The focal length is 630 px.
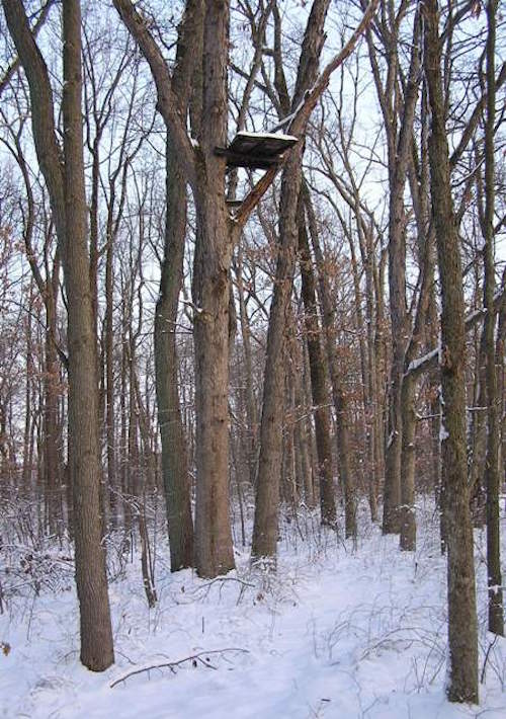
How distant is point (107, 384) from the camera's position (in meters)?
14.8

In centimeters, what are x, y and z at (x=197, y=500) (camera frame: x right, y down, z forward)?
(-63, 162, 724)

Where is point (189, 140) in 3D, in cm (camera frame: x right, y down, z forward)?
(-69, -237, 684)

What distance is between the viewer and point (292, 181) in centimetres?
878

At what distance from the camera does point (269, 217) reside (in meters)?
17.4

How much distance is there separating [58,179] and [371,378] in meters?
12.5

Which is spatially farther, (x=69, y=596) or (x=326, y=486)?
(x=326, y=486)

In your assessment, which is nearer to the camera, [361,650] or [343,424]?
[361,650]

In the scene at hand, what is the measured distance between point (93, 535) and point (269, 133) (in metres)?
4.05

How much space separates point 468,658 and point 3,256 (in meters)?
13.2

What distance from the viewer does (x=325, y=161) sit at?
605 inches

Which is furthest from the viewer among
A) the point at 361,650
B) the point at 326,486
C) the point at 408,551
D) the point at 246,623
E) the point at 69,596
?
the point at 326,486

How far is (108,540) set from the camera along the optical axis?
8930 millimetres

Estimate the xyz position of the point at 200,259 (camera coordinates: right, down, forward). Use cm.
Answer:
(-60, -114, 724)

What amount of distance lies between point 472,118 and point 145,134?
7357mm

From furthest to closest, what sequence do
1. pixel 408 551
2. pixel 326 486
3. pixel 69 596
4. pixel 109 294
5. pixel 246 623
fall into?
pixel 109 294
pixel 326 486
pixel 408 551
pixel 69 596
pixel 246 623

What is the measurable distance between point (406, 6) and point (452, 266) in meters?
7.56

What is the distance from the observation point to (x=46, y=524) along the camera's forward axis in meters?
14.4

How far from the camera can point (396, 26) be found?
9.90 m

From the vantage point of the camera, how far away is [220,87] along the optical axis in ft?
23.7

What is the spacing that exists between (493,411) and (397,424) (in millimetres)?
5372

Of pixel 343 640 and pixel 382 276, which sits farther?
pixel 382 276

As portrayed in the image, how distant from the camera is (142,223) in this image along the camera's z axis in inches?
762
